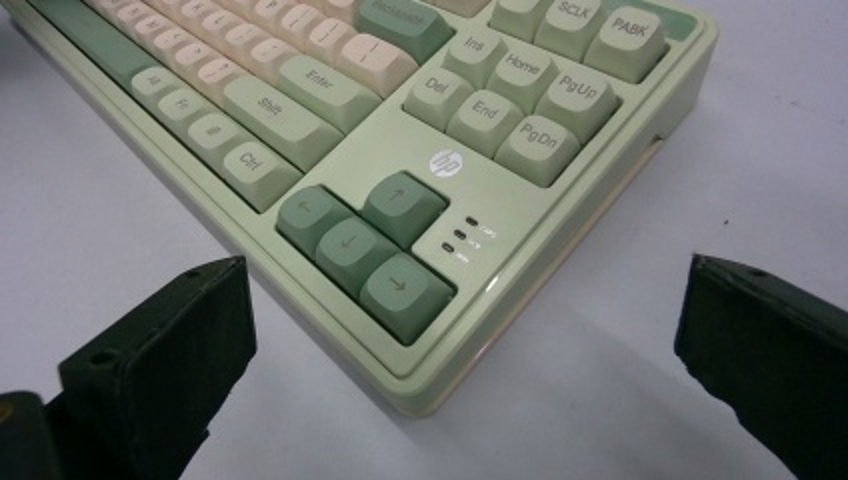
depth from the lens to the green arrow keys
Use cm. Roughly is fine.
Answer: 11 cm.
